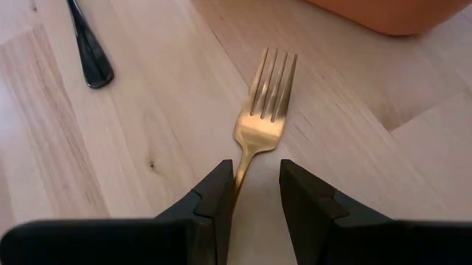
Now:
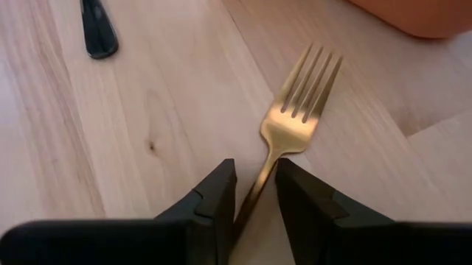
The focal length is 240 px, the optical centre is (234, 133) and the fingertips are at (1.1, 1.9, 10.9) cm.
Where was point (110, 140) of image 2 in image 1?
[115, 163]
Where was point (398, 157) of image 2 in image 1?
[383, 151]
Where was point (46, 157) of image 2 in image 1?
[58, 184]
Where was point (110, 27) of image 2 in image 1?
[105, 57]
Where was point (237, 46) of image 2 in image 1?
[221, 61]
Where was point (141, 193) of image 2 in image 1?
[147, 209]
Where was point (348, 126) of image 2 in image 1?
[331, 124]
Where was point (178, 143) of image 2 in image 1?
[175, 159]
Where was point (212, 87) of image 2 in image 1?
[201, 103]
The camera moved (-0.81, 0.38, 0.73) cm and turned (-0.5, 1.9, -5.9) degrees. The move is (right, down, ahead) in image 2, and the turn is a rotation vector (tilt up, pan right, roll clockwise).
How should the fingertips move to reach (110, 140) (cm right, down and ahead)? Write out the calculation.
In image 1: (115, 163)
Lens distortion: small
Corrected for the turn = (115, 163) rotated by (0.5, -1.9, 5.9) degrees = (103, 148)
Parallax in y = 148 − 140 = 8 px, too small to triangulate
Estimated depth ≈ 11.0 cm
Right of the camera = (x − centre x) × depth ÷ focal length = (110 − 234) × 11.0 ÷ 240 = -5.7 cm
Down from the camera = (y − centre y) × depth ÷ focal length = (140 − 133) × 11.0 ÷ 240 = 0.3 cm
From the fingertips = (right, down, depth) − fingertips = (-5.7, 0.3, 11.0) − (1.1, 1.9, 10.9) = (-6.8, -1.6, 0.1) cm
Is that point where the fingertips would close? no
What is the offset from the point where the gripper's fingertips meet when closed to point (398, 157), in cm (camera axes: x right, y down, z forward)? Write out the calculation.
In image 1: (383, 151)
Lens distortion: small
Corrected for the turn = (383, 151) rotated by (0.5, -1.9, 5.9) degrees = (370, 163)
Parallax in x = 370 − 398 = -28 px
Pixels from centre = 370 − 234 = 136 px
Depth = (focal length × move right − pixels from centre × move ahead) ÷ parallax = (240 × (-0.81) − 136 × 0.73) ÷ (-28) = (-194.4 − 99.28) ÷ (-28) = -293.68 ÷ (-28) = 10.5 cm
Right of the camera = (x − centre x) × depth ÷ focal length = (398 − 234) × 10.5 ÷ 240 = 7.2 cm
Down from the camera = (y − centre y) × depth ÷ focal length = (157 − 133) × 10.5 ÷ 240 = 1.1 cm
From the fingertips = (right, down, depth) − fingertips = (7.2, 1.1, 10.5) − (1.1, 1.9, 10.9) = (6.1, -0.8, -0.4) cm
Is that point where the fingertips would close? no
